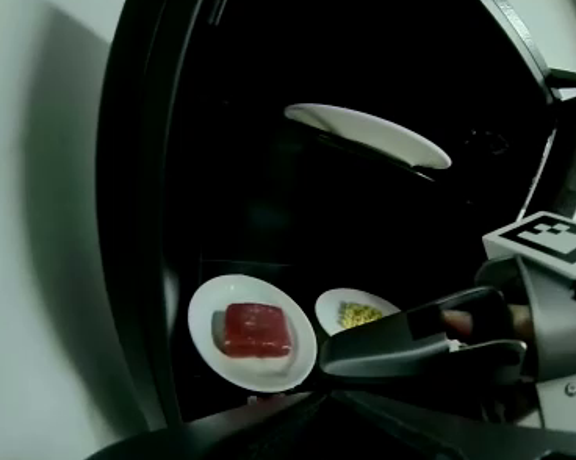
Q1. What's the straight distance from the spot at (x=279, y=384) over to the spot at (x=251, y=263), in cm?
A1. roughly 23.6cm

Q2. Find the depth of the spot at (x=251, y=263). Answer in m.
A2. roughly 0.384m

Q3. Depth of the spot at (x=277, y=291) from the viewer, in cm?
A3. roughly 28.9cm

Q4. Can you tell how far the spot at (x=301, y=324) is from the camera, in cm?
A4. roughly 24.2cm

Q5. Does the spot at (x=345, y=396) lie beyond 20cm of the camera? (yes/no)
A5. no

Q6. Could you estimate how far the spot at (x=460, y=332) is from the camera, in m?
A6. roughly 0.091m

